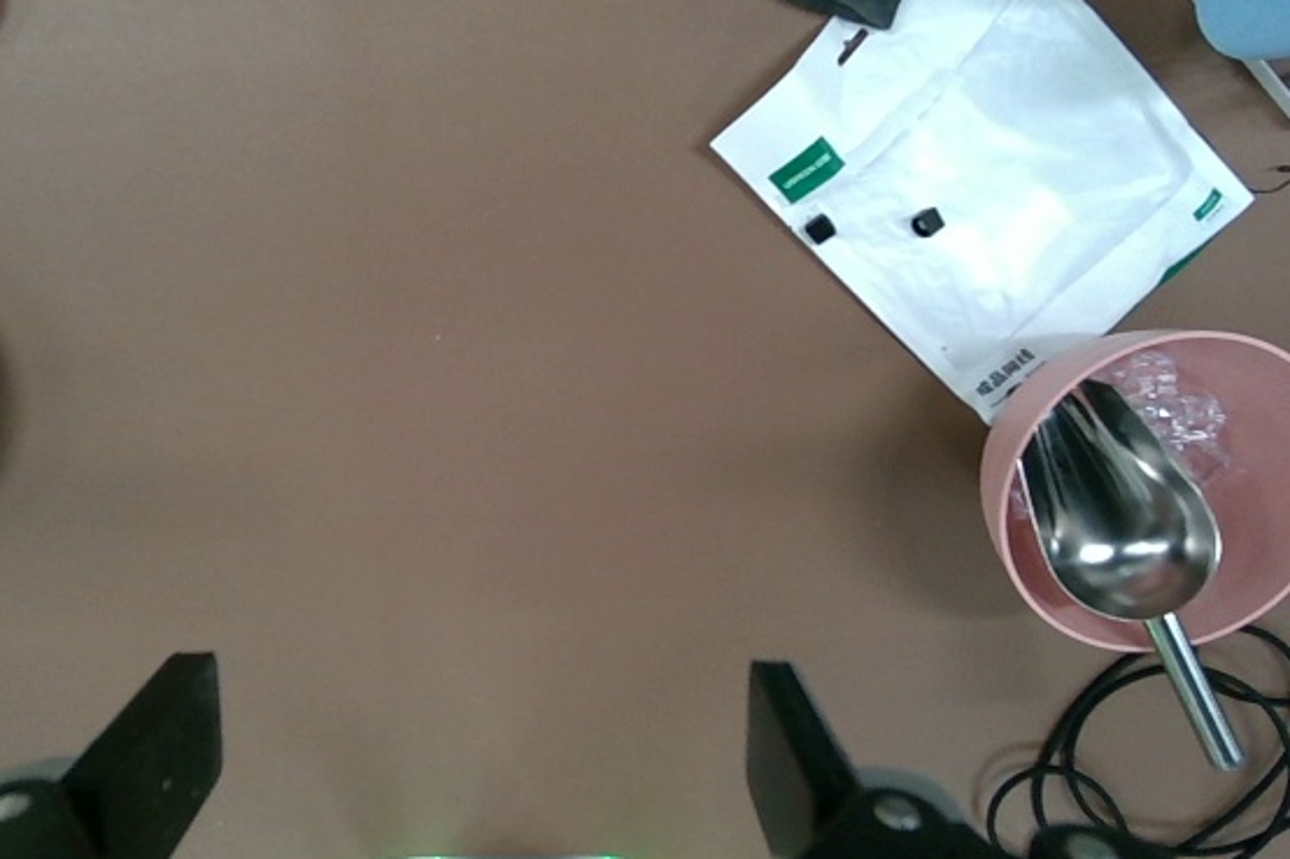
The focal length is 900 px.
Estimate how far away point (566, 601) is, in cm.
63.0
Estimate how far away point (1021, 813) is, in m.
0.677
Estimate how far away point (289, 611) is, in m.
0.631
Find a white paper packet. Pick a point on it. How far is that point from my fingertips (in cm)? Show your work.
Where the fingertips would meet: pixel (491, 681), depth ≈ 16.4 cm
White paper packet: pixel (1002, 115), depth ≈ 53.8 cm
Ahead = object depth − fingertip depth = 53.8 − 16.4 = 37.4 cm
Right of the fingertips ≈ 28.2 cm
Down from the fingertips ≈ -20.3 cm
Straight-line distance = √(ahead² + right² + down²) = √(37.4² + 28.2² + (-20.3)²) = 51.0 cm
